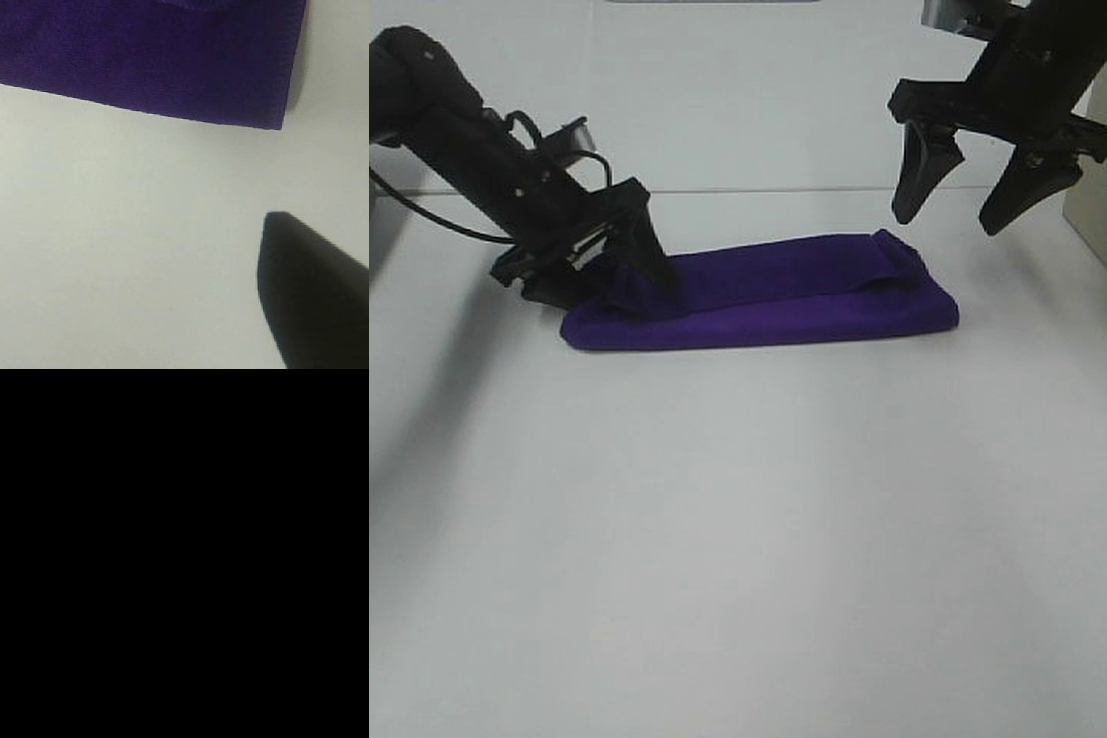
Along the direction of approach, how far does the stitched hem shows seen at (x=48, y=11) lie ahead of the tips? (Unit: centimeters)
=> 14.5 cm
Is the tool tip left of the stitched hem shows seen at (x=48, y=11)? Yes or no?
=> No
camera image wise should i go up or down to be aiming at the stitched hem shows seen at (x=48, y=11)
=> Up
